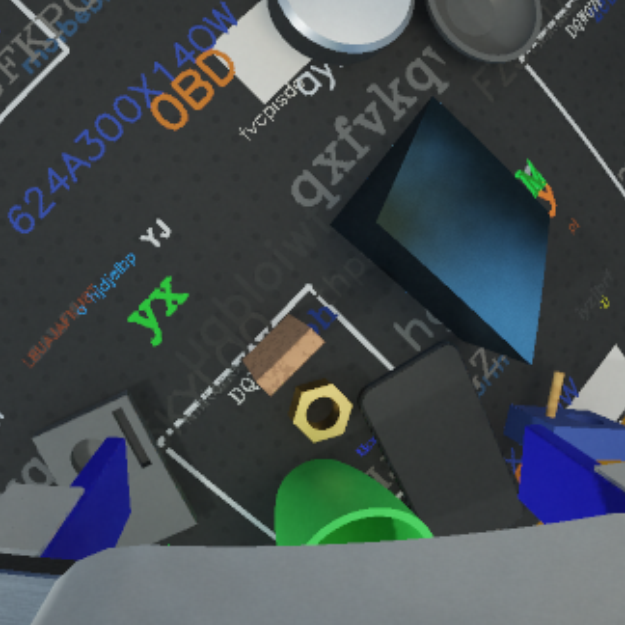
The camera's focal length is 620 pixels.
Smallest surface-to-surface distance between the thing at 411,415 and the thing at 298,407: 0.8 cm
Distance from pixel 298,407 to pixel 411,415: 7.7 cm
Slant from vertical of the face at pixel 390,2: 90°
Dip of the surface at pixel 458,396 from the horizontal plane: 0°
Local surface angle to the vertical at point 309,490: 5°
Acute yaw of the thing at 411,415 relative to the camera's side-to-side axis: 63°
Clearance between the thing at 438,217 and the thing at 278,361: 5.7 cm
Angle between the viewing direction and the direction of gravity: 15°
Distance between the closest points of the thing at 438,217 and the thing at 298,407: 7.3 cm
